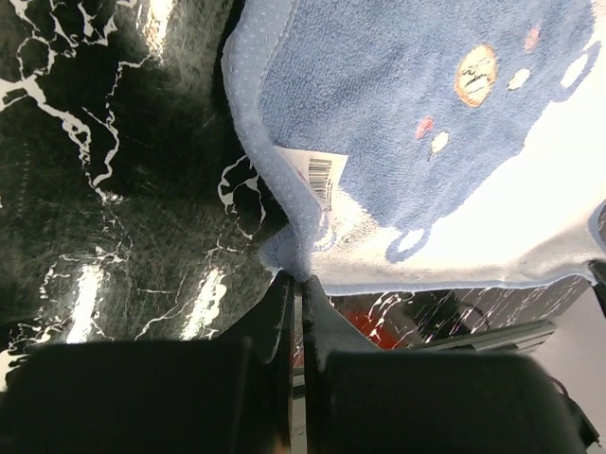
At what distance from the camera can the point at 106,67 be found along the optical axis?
0.345 feet

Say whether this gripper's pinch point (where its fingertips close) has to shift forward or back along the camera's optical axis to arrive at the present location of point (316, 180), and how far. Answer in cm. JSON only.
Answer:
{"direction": "forward", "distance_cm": 2.2}

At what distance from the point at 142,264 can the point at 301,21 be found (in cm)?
11.1

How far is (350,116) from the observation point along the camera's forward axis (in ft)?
0.52

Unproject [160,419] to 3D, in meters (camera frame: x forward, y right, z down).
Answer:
(0.030, -0.012, 0.016)

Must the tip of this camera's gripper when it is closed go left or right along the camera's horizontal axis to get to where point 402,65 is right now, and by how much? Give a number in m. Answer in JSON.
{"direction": "right", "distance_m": 0.044}

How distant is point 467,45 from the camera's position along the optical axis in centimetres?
16.6

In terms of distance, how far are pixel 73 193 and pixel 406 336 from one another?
0.31 m

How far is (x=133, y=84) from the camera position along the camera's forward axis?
4.38 inches

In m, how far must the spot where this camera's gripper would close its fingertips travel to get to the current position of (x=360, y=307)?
0.13

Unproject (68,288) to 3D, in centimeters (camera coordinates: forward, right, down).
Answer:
(14.1, -9.1, 2.2)

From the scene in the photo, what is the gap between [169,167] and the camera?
0.13 metres

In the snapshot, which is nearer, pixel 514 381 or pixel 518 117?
pixel 514 381

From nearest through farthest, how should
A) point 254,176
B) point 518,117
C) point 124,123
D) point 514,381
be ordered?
point 514,381 < point 124,123 < point 254,176 < point 518,117

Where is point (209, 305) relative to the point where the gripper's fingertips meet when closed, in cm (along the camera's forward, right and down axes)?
(3.8, -4.6, 1.9)

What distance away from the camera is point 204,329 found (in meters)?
0.20

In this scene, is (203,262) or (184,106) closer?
(184,106)

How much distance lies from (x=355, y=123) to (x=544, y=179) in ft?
0.67

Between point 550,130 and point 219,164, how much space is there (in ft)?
0.75

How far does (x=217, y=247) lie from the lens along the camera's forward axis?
16.7cm

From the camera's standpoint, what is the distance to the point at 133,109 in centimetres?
11.5

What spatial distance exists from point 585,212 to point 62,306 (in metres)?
0.44

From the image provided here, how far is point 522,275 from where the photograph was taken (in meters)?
0.36

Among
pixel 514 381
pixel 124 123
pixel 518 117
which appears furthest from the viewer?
pixel 518 117

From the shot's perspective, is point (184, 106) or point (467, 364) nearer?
point (467, 364)

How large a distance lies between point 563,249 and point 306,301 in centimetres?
37.2

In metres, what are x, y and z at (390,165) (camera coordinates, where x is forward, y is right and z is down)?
(0.188, 0.044, -0.033)
